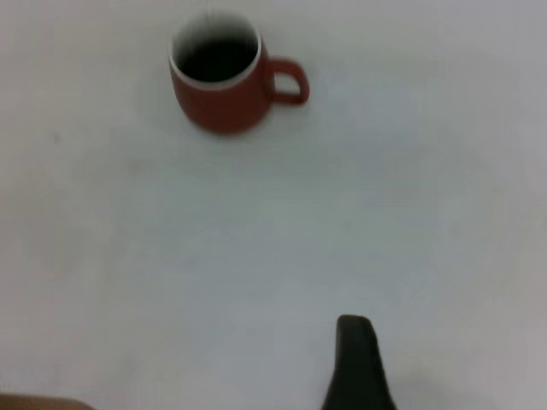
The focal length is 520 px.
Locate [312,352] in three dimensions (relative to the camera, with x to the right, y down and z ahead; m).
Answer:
(0.037, 0.120, 0.439)

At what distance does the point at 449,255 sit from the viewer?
46.3 cm

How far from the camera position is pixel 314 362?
1.430ft

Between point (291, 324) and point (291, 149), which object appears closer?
point (291, 324)

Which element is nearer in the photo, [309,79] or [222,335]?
[222,335]

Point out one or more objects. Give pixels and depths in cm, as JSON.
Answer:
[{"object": "cup", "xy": [223, 84], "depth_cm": 44.3}, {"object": "coffee", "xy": [215, 61], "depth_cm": 51.4}]

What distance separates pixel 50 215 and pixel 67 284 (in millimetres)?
69

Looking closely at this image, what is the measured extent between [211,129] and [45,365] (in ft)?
0.836

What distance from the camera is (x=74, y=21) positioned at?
56.6 centimetres

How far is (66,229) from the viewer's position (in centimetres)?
48.4

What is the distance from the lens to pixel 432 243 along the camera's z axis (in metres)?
0.467

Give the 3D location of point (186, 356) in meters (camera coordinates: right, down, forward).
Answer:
(-0.069, 0.125, 0.441)

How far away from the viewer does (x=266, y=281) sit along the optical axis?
46.1 cm

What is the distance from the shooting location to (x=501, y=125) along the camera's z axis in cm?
50.6

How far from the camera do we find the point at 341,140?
1.663 feet

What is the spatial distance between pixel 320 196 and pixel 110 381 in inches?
9.55

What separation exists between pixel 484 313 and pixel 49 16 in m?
0.530
